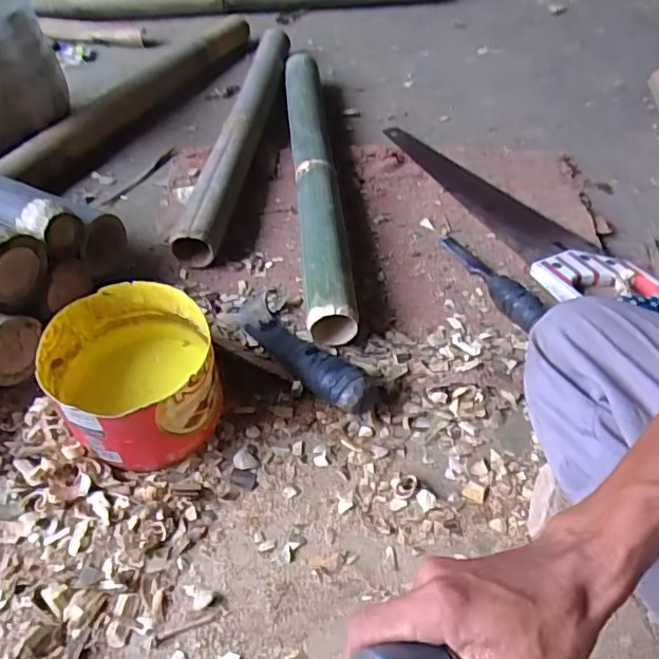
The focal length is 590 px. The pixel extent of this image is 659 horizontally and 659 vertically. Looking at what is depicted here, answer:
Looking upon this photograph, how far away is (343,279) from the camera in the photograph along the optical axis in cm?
63.2

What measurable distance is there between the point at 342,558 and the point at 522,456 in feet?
0.646

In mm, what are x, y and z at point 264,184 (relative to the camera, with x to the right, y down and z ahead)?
(-91, -203, 831)

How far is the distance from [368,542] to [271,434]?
13.7 cm

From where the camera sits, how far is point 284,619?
0.468 meters

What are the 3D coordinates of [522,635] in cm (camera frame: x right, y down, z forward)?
(8.5, 13.4, 26.1)

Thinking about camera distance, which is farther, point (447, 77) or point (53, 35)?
point (53, 35)

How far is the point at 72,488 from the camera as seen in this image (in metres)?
0.517

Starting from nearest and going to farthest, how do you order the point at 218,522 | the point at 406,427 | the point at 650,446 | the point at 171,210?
the point at 650,446
the point at 218,522
the point at 406,427
the point at 171,210

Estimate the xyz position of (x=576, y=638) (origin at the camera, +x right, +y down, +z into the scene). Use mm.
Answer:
(110, 138, 264)

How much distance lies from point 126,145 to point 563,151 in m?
0.670

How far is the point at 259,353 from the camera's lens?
625 millimetres

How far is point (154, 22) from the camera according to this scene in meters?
1.261

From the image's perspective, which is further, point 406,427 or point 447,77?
point 447,77

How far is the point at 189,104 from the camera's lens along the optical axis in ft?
3.390

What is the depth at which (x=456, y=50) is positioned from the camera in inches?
44.17

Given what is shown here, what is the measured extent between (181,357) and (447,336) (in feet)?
0.936

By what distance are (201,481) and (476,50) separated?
97.8cm

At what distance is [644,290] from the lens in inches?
26.40

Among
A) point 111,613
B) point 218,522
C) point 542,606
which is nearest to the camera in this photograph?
point 542,606

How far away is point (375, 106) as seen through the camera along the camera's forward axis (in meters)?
1.025

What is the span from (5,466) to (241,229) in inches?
14.67

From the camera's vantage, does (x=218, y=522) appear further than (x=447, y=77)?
No
